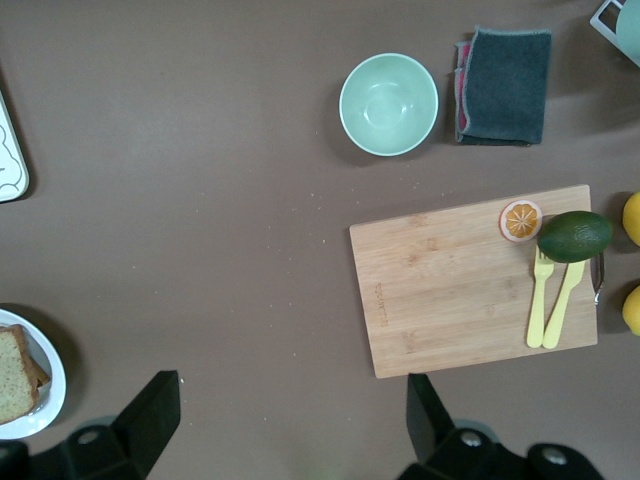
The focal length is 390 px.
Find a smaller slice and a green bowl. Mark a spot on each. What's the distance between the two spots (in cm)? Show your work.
Smaller slice: pixel (521, 217), depth ≈ 52.7 cm
Green bowl: pixel (390, 94), depth ≈ 50.3 cm
Offset in the image plane ≈ 24.3 cm
Depth offset = 52.7 − 50.3 = 2.4 cm
Total distance = √(offset in the image plane² + depth offset²) = √(24.3² + 2.4²) = 24.4 cm
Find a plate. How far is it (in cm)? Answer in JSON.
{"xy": [43, 352], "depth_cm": 59.5}
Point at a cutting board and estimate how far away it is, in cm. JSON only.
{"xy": [447, 285], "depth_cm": 55.5}
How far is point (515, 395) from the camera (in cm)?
59.8
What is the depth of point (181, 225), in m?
0.57
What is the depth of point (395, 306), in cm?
56.5
